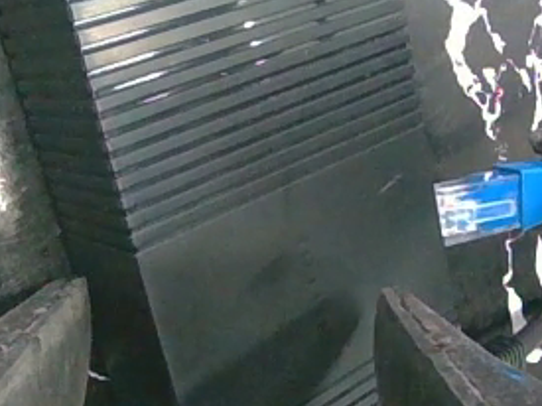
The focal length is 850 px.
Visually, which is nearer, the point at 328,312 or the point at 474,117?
the point at 328,312

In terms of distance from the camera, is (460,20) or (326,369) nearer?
(326,369)

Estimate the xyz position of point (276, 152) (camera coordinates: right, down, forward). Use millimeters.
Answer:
(1, -8, 142)

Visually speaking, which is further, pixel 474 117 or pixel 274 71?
pixel 474 117

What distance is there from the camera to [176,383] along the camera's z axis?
136 mm

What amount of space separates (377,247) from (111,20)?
0.218 ft

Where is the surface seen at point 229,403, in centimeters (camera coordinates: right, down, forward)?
(-0.7, 3.3, 14.2)

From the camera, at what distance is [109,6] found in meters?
0.12

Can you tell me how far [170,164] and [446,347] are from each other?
0.05 m

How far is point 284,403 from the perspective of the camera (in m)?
0.15

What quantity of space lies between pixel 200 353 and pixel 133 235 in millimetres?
24

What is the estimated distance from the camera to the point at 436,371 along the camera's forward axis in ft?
0.34

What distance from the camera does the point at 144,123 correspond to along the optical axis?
0.13m

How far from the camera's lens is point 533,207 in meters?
0.19

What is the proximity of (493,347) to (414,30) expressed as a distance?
87 mm

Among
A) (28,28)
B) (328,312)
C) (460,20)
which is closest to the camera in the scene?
(28,28)

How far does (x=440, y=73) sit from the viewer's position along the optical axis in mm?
201

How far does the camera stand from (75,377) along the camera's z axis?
0.447ft

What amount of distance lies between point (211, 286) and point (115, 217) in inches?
0.79

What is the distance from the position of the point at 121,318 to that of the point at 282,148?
0.127ft

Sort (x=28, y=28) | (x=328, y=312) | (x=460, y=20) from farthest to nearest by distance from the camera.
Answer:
(x=460, y=20) → (x=328, y=312) → (x=28, y=28)

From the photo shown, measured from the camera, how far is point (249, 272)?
14.2 centimetres

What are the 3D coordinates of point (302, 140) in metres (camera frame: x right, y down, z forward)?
(0.005, -0.010, 0.145)
